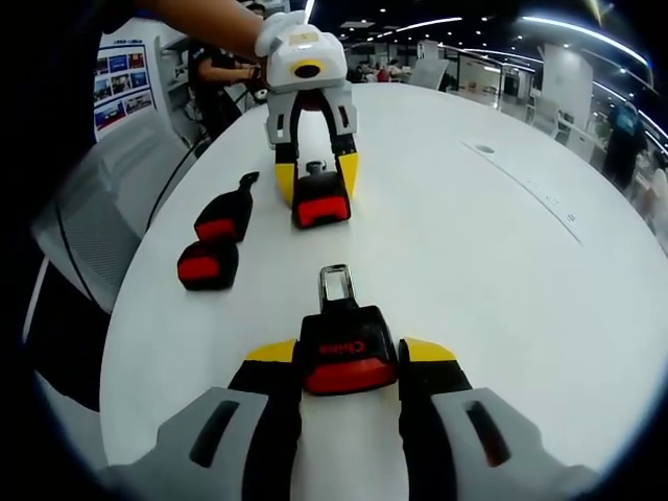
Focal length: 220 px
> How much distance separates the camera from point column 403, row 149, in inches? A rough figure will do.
around 14 in
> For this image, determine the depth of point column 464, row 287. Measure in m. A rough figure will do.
around 0.16 m
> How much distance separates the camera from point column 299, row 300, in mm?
around 165 mm
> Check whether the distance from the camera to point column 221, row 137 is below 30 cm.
no
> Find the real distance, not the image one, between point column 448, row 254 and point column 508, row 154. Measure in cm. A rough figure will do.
around 36 cm
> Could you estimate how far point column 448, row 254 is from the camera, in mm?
around 184 mm
